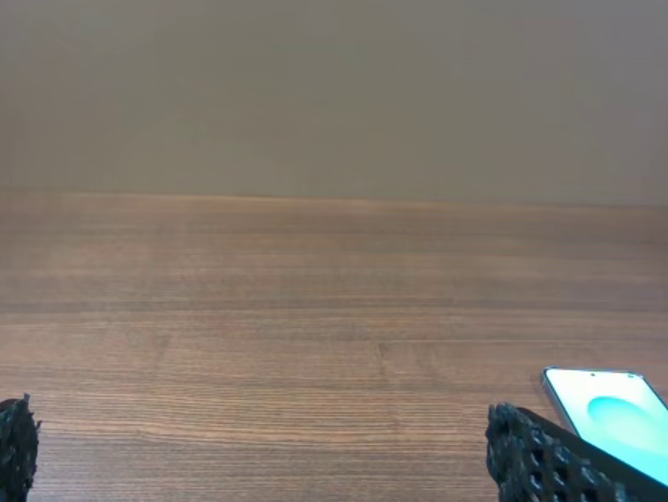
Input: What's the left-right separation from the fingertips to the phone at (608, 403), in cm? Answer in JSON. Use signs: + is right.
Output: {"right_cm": 22.5}
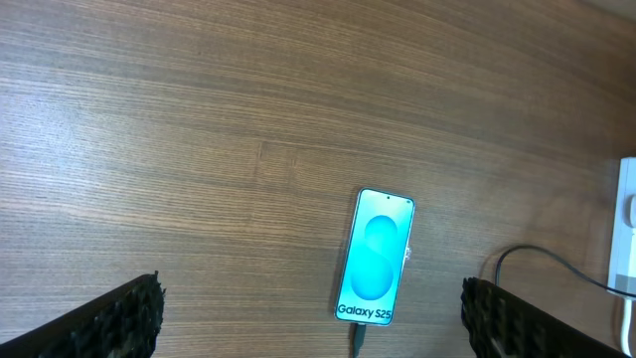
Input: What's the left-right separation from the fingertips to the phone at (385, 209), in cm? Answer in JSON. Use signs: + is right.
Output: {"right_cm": 7.4}
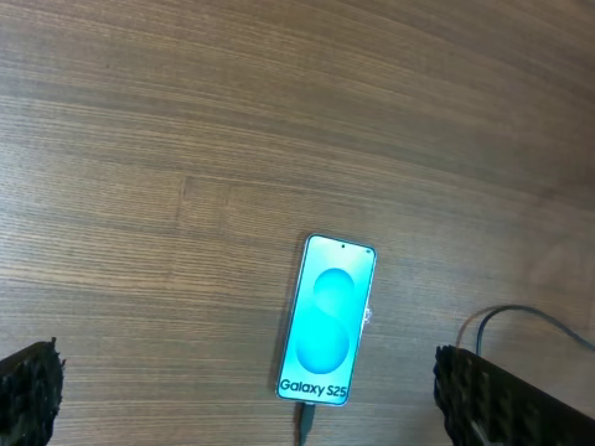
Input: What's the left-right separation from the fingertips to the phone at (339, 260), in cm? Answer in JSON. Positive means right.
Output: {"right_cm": 7.4}
